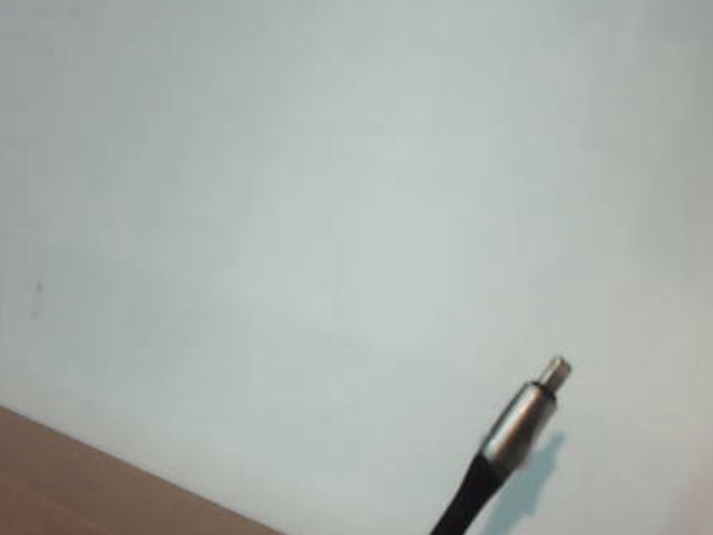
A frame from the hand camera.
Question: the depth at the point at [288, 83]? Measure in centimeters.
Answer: Maybe 28.5 centimeters.

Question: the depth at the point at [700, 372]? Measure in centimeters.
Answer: Maybe 19.7 centimeters.

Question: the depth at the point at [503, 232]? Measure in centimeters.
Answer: Maybe 23.3 centimeters.

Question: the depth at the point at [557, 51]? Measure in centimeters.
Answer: Maybe 24.6 centimeters.

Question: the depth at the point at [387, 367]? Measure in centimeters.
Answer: Maybe 23.3 centimeters.

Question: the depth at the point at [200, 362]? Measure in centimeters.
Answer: Maybe 26.0 centimeters.

